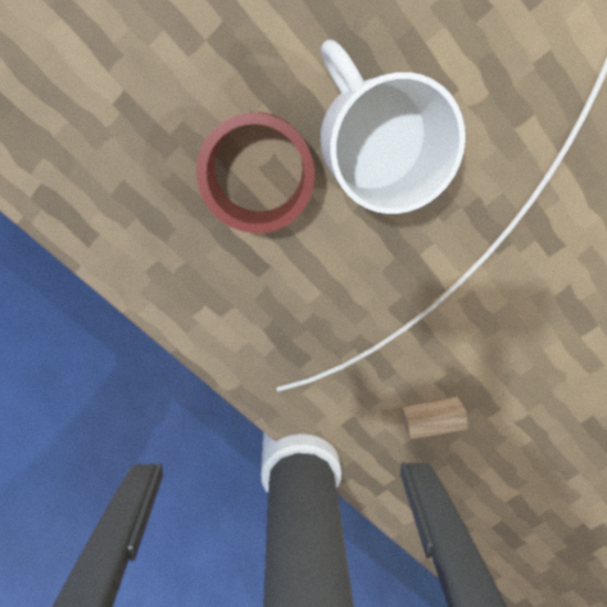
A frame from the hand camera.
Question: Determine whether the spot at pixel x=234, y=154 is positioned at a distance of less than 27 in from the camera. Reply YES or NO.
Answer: YES

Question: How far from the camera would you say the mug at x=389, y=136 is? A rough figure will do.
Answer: That's 15 in.

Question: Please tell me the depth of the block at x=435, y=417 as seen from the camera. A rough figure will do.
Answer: It's roughly 19 in from the lens.

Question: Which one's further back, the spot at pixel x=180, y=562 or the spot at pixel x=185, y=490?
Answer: The spot at pixel x=185, y=490 sits farther back.

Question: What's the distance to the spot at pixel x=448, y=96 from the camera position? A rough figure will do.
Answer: Approximately 11 in.

